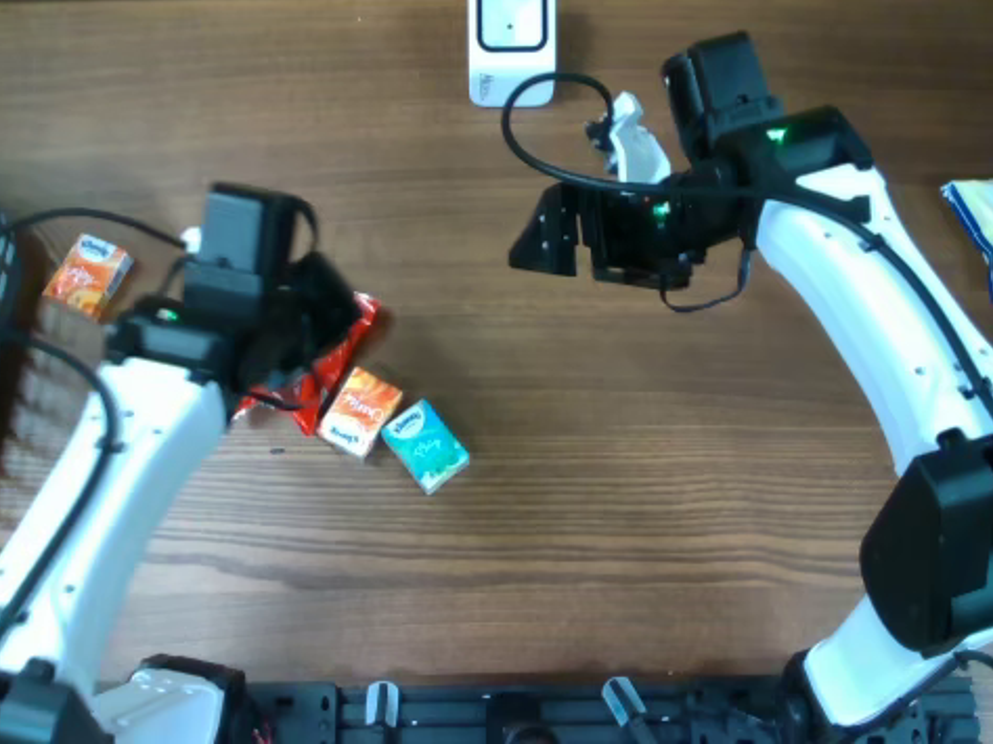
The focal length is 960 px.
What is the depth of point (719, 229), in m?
0.650
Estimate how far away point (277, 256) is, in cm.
61.7
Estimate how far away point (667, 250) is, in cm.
68.5
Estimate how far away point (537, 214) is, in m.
0.715
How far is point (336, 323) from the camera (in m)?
0.711
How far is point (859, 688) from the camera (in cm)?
61.8
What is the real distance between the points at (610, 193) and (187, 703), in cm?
45.6
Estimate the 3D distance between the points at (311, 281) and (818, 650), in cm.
44.8
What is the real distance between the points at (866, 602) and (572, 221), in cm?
31.9
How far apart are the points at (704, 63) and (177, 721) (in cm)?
54.2
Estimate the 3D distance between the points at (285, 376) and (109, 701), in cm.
25.9
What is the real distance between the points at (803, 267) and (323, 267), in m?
0.342
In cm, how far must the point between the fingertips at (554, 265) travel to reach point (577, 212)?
9.5
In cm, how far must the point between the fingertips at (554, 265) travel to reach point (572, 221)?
9.8
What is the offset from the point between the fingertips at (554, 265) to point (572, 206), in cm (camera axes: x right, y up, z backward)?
0.6, 3.3, 9.2
